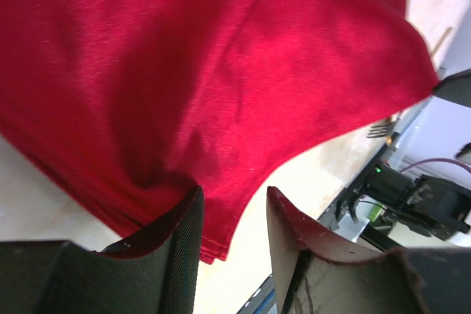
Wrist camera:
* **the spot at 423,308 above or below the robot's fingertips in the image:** Below
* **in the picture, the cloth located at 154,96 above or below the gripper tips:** Above
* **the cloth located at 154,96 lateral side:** Left
